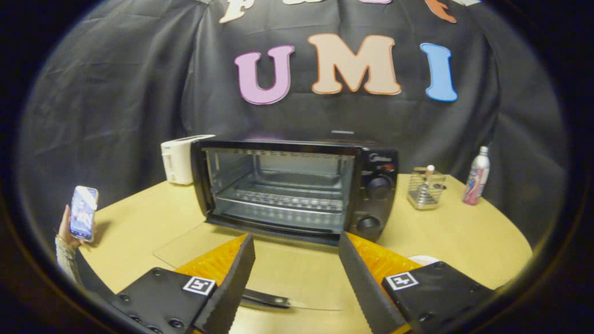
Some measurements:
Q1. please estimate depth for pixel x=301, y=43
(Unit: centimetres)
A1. 63.6

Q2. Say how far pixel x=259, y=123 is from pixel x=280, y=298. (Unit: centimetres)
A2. 76.4

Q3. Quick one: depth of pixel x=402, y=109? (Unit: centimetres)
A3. 62.5

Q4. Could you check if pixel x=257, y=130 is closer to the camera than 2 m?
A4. Yes

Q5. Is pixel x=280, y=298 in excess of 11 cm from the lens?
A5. Yes

